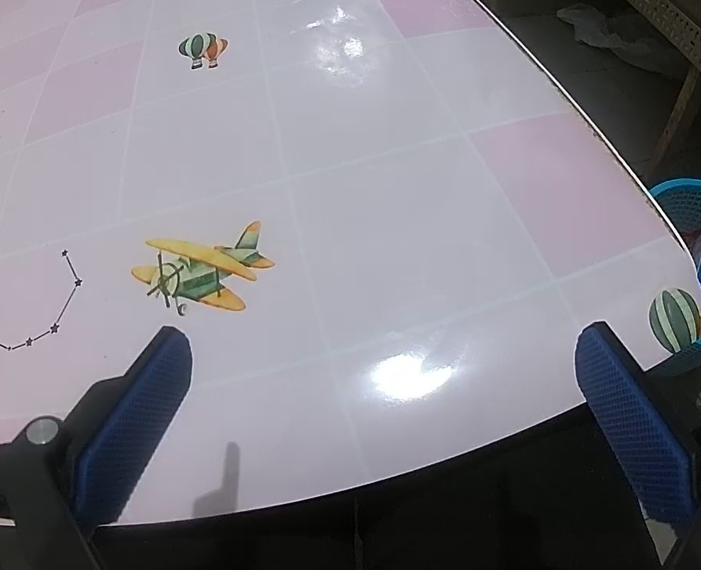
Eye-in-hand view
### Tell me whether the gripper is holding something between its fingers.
No, there is nothing held between the fingers.

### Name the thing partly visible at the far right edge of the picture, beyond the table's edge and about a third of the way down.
It is a blue basket-like container with a mesh side.

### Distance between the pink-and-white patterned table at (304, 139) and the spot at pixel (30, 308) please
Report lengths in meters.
0.177 m

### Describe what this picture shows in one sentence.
A gripper with two blue-padded fingers is held over a shiny pink-and-white checked tabletop decorated with printed pictures, including a biplane and hot-air balloons.

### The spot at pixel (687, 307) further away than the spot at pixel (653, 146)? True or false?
False

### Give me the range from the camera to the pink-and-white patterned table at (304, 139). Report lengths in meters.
0.252 m

